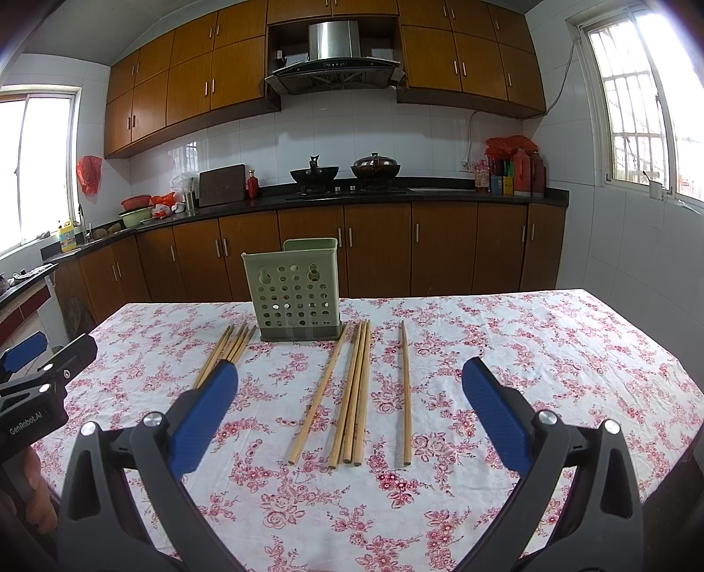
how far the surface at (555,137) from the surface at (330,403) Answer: about 216.8 cm
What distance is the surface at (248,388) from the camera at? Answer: about 30.1 cm
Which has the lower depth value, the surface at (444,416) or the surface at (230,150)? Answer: the surface at (444,416)
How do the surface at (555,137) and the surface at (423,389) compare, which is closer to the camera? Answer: the surface at (423,389)
